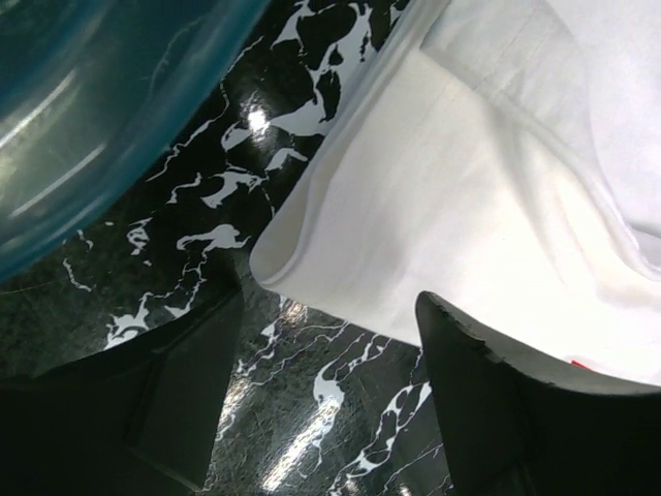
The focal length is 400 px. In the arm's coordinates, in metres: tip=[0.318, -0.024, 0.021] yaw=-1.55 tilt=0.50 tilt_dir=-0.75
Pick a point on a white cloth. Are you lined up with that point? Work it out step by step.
White cloth: at (485, 175)
Where the gripper would land: (323, 298)
Gap right in the picture ≈ 0.073 m
Gap up in the picture ≈ 0.038 m
Picture right, in the arm's axes = (cos(yaw), sin(yaw)) = (cos(-1.55), sin(-1.55)) = (0.021, -1.000)
Picture up, in the arm's axes = (-sin(yaw), cos(yaw)) = (1.000, 0.021)
Move = gap right × picture right + gap up × picture up = 0.073 × (0.021, -1.000) + 0.038 × (1.000, 0.021) = (0.040, -0.072) m
Target = tip + move = (0.318, -0.024) + (0.040, -0.072) = (0.358, -0.096) m
Length of the move = √(0.040² + (-0.072)²) = 0.082 m
Lined up (within 0.02 m)? 0.082 ≥ 0.02, so no
